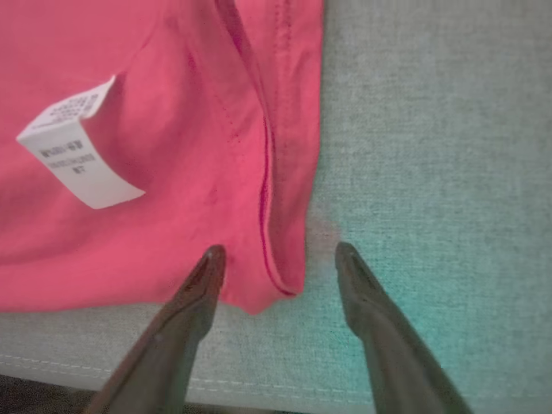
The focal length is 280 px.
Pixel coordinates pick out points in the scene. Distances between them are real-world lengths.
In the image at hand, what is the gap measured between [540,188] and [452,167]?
33 mm

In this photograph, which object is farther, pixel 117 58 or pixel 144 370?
pixel 117 58

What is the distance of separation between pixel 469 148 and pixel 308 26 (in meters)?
0.076

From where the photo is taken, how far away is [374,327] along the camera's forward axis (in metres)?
0.071

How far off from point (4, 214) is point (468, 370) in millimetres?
219

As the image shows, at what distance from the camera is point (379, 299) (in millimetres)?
78

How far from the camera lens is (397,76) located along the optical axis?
0.111m

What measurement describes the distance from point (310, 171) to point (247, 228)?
0.110 ft

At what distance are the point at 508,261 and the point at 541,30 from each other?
8.8 centimetres

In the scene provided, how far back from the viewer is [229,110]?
4.57 inches

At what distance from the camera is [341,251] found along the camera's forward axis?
99 millimetres

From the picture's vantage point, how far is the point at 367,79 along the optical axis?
0.368 ft

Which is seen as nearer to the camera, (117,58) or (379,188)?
(379,188)

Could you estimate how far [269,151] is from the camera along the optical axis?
11.0 centimetres

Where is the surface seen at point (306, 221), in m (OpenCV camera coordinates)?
(0.012, 0.006, 0.115)

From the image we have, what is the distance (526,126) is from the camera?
102mm

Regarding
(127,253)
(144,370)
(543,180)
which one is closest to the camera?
(144,370)

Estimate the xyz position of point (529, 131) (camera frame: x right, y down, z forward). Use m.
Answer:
(0.091, -0.027, 0.101)

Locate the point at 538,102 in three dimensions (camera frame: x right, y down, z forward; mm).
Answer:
(95, -38, 102)

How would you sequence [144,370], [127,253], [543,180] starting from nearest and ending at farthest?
1. [144,370]
2. [543,180]
3. [127,253]

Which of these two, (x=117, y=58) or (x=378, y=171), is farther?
(x=117, y=58)

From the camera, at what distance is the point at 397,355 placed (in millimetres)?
63

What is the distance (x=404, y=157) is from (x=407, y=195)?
14 millimetres
